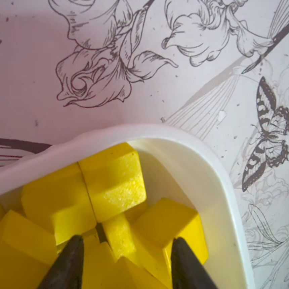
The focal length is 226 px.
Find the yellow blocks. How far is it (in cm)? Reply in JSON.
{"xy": [114, 182], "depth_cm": 11.4}
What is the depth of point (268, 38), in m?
0.188
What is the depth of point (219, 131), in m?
0.180
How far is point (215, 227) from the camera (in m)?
0.118
